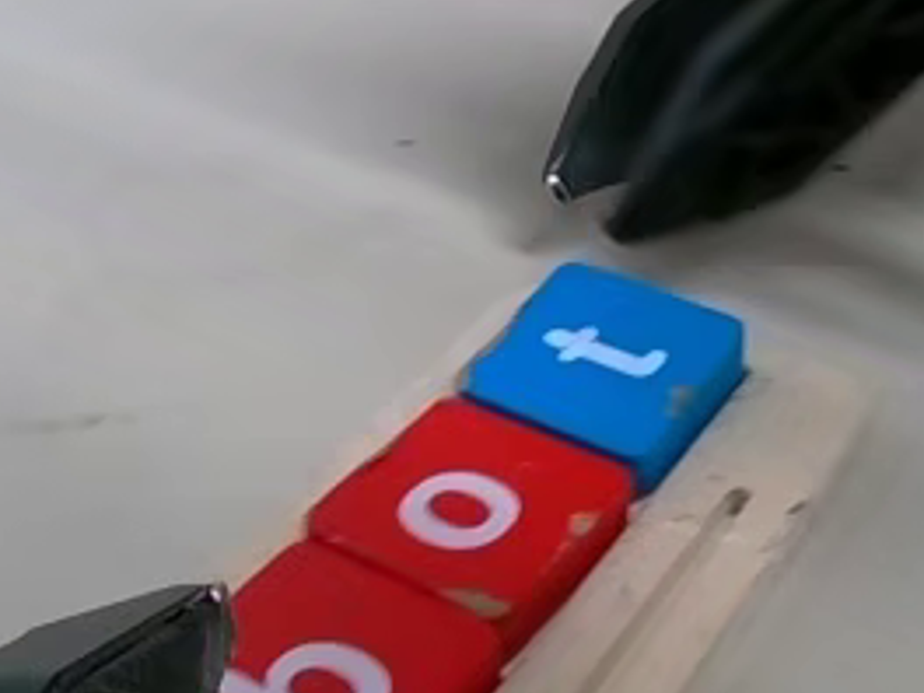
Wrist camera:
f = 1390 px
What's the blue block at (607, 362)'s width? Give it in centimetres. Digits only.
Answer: 3.2
